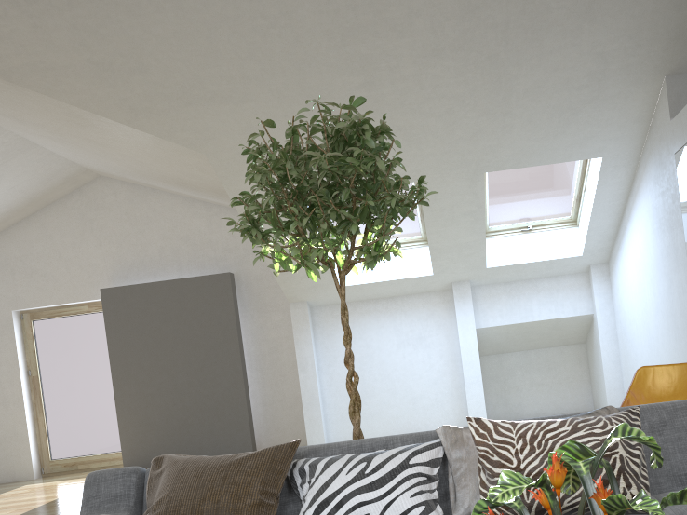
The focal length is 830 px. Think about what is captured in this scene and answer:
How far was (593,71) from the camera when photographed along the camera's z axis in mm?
6275

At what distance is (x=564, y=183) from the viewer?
832 cm

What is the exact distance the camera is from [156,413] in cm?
1027

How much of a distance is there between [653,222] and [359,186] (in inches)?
172

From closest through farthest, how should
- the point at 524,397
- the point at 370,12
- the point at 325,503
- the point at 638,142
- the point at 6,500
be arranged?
the point at 325,503
the point at 370,12
the point at 638,142
the point at 6,500
the point at 524,397

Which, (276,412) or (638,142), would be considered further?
(276,412)

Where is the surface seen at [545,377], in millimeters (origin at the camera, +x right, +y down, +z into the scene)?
(2503, 1472, 9969)

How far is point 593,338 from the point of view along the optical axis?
9.36 m

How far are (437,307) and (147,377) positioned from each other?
3.68m

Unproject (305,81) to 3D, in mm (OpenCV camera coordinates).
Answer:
(-257, -1256, 6265)

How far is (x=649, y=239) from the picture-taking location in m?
7.24

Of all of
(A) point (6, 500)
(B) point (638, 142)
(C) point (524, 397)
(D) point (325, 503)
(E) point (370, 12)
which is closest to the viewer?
(D) point (325, 503)

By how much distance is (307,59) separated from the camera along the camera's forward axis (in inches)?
239

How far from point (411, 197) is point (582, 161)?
4871mm

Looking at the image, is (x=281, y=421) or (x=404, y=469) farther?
(x=281, y=421)

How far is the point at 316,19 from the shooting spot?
226 inches

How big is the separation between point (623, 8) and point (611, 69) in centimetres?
61

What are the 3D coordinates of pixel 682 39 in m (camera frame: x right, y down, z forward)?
(2.46, -1.58, 6.01)

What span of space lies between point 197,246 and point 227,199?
1.13m

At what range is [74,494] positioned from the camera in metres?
8.44

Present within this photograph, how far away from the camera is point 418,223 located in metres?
8.86

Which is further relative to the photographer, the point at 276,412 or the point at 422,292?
the point at 276,412

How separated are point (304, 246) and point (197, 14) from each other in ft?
9.01
